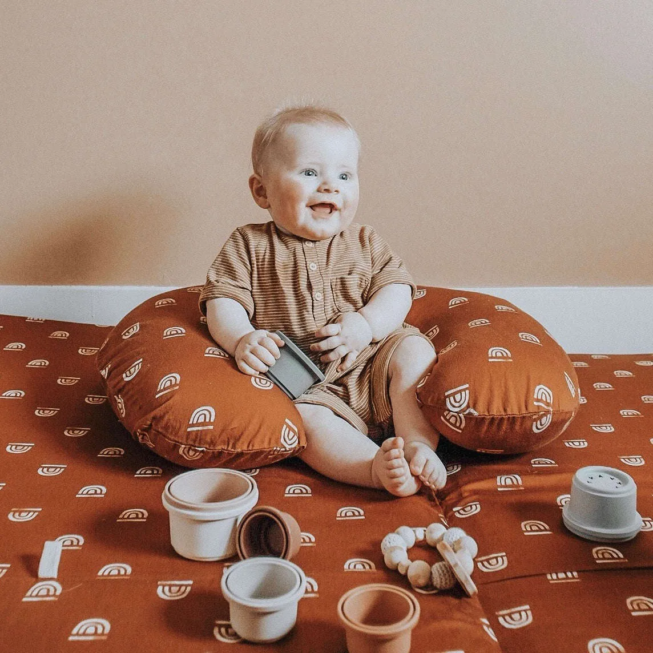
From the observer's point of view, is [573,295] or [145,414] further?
[573,295]

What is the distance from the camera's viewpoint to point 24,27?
67.6 inches

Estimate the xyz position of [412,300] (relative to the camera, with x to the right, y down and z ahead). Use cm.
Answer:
(18, -5, 154)

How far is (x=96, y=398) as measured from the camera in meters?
1.45

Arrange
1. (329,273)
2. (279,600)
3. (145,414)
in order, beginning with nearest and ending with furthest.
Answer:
(279,600), (145,414), (329,273)

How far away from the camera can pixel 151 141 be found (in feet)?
5.85

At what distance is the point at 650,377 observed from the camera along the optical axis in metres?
1.63

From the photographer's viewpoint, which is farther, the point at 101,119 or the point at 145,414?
the point at 101,119

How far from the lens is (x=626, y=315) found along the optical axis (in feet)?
6.51

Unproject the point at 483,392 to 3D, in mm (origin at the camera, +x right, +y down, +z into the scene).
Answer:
(245, 103, 1159)

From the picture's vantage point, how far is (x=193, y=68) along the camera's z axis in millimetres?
1744

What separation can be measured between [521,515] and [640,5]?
1.32 m

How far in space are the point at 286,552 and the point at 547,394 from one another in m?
0.52

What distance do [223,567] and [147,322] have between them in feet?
1.87

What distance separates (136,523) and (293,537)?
0.80 feet

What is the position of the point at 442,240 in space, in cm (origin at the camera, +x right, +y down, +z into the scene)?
(30, -22, 189)

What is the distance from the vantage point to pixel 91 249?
1.86 m

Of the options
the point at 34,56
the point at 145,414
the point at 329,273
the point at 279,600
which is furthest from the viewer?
the point at 34,56

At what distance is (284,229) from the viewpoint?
138 cm

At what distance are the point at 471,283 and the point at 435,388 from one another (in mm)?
812

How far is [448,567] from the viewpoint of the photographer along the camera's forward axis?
0.86m

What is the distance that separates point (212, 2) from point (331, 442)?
1106 millimetres

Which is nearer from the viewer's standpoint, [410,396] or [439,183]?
[410,396]
